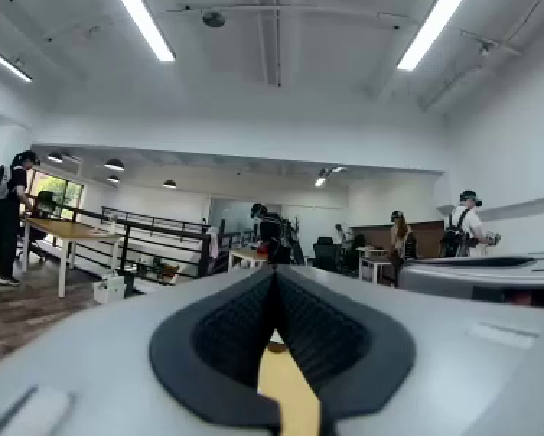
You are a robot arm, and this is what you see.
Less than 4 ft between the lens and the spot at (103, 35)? No
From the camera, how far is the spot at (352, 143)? ~9.7 ft
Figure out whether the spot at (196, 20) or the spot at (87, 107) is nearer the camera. The spot at (196, 20)
